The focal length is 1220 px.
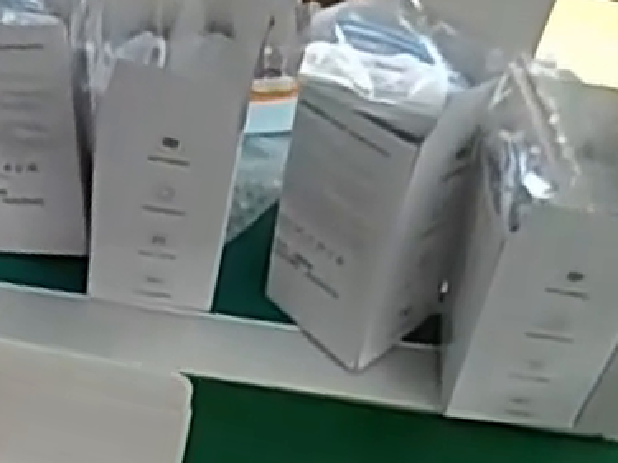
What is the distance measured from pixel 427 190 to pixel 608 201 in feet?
0.29

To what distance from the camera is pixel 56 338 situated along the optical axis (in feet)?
2.24

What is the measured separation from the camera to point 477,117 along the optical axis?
23.20 inches

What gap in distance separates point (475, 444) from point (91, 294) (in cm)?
23.7

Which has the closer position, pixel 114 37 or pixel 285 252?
pixel 114 37

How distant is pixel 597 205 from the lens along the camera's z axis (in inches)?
21.93

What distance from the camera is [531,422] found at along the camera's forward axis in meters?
0.67

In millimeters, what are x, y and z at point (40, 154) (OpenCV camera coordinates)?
(-144, -41, 643)

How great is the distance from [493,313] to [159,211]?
0.18 metres

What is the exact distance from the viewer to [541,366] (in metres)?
0.62

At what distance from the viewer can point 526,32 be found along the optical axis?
0.57 m

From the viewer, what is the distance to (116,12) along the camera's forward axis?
1.967 feet

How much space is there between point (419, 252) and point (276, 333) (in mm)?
101

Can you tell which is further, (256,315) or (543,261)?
(256,315)

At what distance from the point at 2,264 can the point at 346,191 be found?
215 mm

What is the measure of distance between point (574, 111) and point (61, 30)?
24.7 centimetres

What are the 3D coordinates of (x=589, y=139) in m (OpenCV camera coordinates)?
(0.127, -0.042, 0.558)

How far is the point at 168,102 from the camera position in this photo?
0.56 metres

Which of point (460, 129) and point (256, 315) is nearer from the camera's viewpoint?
point (460, 129)

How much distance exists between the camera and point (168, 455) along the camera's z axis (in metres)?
0.40

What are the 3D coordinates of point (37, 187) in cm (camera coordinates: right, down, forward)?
(-14.9, -2.4, 65.9)
